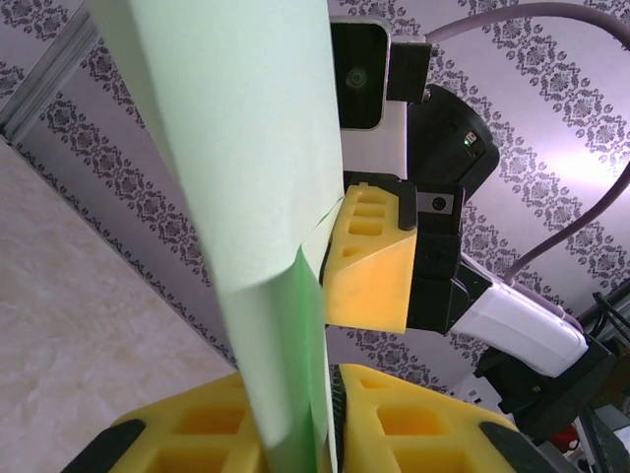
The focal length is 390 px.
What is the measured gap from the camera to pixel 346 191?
14.4cm

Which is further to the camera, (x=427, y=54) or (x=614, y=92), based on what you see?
(x=614, y=92)

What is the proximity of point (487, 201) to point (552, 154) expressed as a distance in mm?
134

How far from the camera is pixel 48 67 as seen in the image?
0.701 m

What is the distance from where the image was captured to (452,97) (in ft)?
0.765

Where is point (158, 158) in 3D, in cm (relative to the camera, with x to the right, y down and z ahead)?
(-28.3, -15.5, 73.2)

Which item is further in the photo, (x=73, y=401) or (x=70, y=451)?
(x=73, y=401)

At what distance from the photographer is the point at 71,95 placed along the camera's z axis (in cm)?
72.9

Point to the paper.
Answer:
(246, 148)

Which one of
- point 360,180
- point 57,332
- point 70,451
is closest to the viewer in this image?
point 360,180

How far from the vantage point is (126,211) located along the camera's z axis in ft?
2.471

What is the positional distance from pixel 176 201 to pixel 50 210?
0.674 ft

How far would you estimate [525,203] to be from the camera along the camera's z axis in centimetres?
67.7

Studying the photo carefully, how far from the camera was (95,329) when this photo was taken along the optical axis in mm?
520

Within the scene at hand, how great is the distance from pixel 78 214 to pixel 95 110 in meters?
0.200

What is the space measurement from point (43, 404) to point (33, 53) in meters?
0.607

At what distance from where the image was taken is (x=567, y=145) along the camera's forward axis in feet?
2.162

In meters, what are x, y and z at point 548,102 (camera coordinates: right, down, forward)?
(0.408, -0.232, 0.650)
